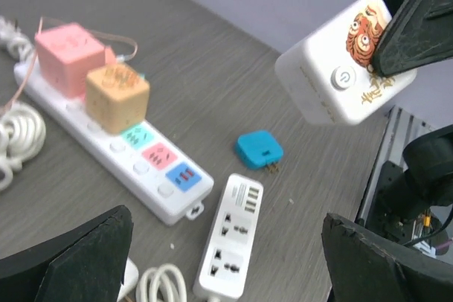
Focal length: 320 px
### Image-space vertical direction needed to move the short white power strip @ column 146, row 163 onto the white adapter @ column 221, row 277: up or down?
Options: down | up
down

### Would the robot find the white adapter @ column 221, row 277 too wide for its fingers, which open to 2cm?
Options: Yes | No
Yes

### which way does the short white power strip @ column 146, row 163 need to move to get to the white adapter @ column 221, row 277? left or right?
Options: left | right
right

